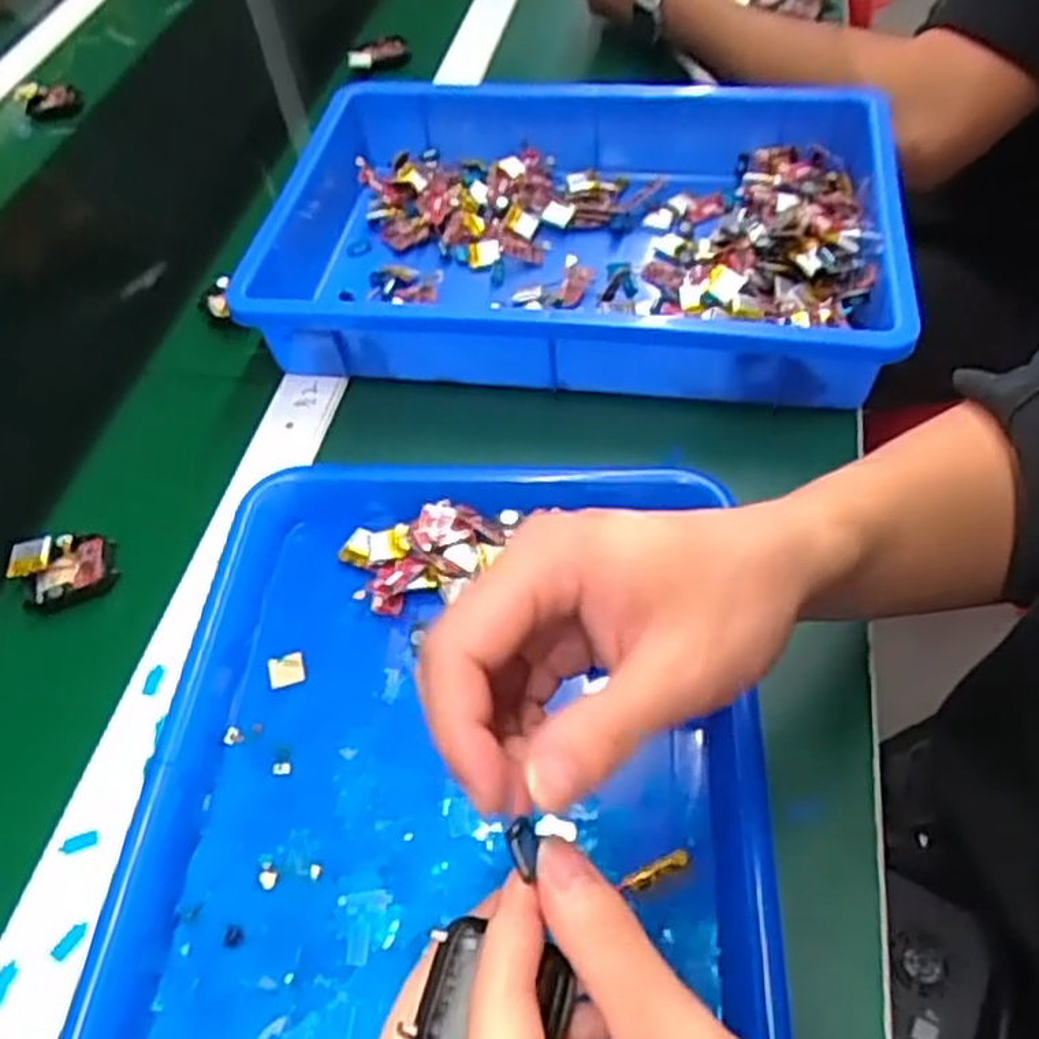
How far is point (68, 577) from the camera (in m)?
0.47
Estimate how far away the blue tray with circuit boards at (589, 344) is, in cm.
58.4
